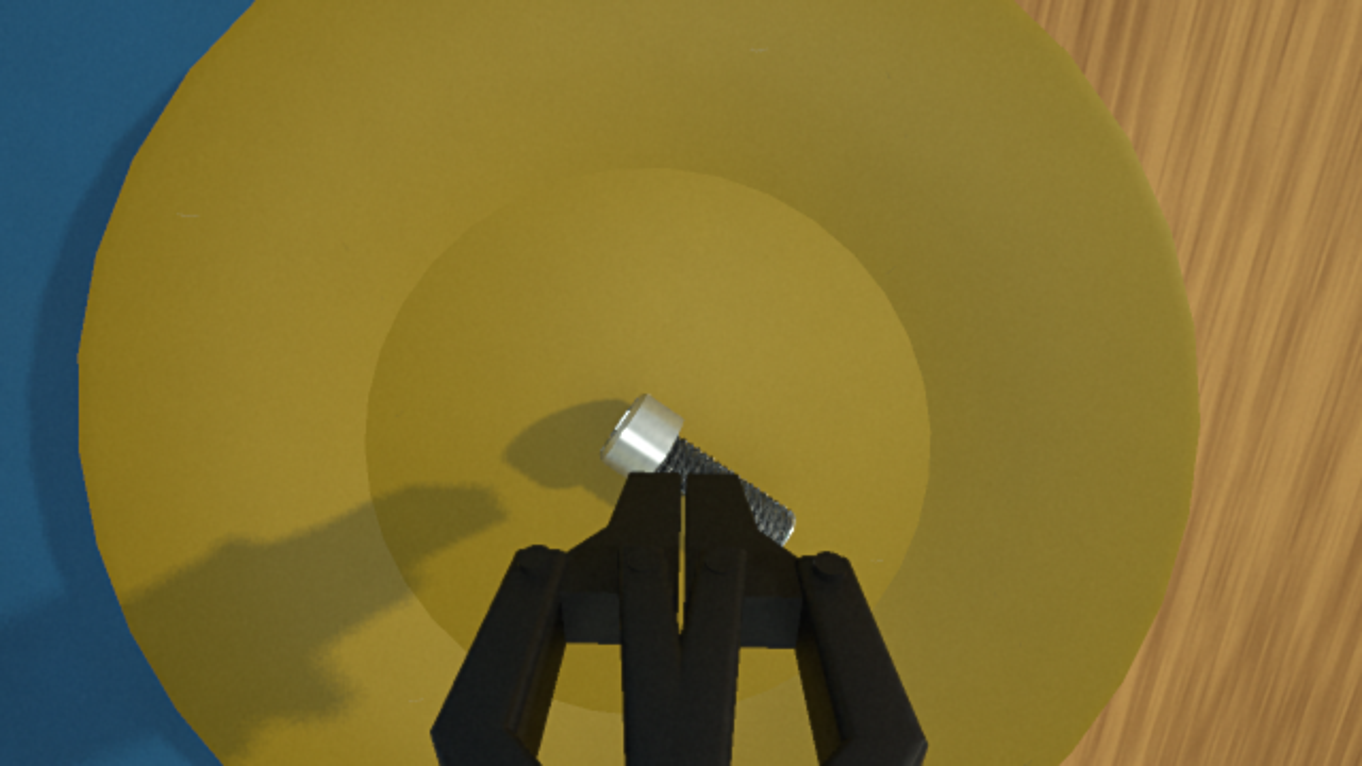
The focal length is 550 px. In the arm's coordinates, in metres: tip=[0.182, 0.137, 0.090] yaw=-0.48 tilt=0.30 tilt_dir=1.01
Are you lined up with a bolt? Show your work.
Bolt: at (656, 445)
Where the gripper would land: (681, 461)
Offset right in the image ≈ -0.006 m
Offset up in the image ≈ 0.005 m
Image right, in the arm's axes = (cos(yaw), sin(yaw)) = (cos(-0.48), sin(-0.48)) = (0.887, -0.462)
Image up, in the arm's axes = (-sin(yaw), cos(yaw)) = (0.462, 0.887)
Move = offset right · image right + offset up · image up = -0.006 · (0.887, -0.462) + 0.005 · (0.462, 0.887) = (-0.003, 0.007) m
Goal = tip + move = (0.182, 0.137) + (-0.003, 0.007) = (0.179, 0.144) m
Distance to move = √((-0.003)² + 0.007²) = 0.008 m
Lined up (within 0.02 m)? 0.008 < 0.02, so yes
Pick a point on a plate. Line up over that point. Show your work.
Plate: at (579, 245)
Where the gripper would land: (681, 461)
Offset right in the image ≈ -0.025 m
Offset up in the image ≈ 0.048 m
Image right, in the arm's axes = (cos(yaw), sin(yaw)) = (cos(-0.48), sin(-0.48)) = (0.887, -0.462)
Image up, in the arm's axes = (-sin(yaw), cos(yaw)) = (0.462, 0.887)
Move = offset right · image right + offset up · image up = -0.025 · (0.887, -0.462) + 0.048 · (0.462, 0.887) = (0.000, 0.054) m
Goal = tip + move = (0.182, 0.137) + (0.000, 0.054) = (0.182, 0.191) m
Distance to move = √(0.000² + 0.054²) = 0.054 m
Lined up before moving (within 0.02 m)? 0.054 ≥ 0.02, so no
